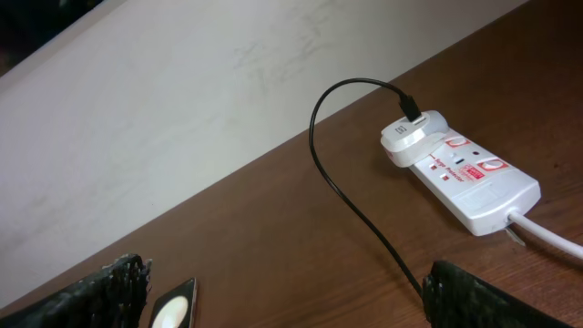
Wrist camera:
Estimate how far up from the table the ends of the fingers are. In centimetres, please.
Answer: about 17.3 cm
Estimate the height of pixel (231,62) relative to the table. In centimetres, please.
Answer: about 19.4 cm
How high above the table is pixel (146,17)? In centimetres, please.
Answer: about 33.1 cm
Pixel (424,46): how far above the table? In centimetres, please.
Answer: about 2.6 cm
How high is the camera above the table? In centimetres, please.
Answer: about 24.0 cm
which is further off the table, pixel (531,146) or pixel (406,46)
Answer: pixel (406,46)
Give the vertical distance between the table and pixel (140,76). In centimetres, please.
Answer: about 26.0 cm
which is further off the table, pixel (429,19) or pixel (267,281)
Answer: pixel (429,19)
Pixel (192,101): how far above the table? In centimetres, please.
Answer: about 17.3 cm
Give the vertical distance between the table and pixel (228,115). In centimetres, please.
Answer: about 11.2 cm
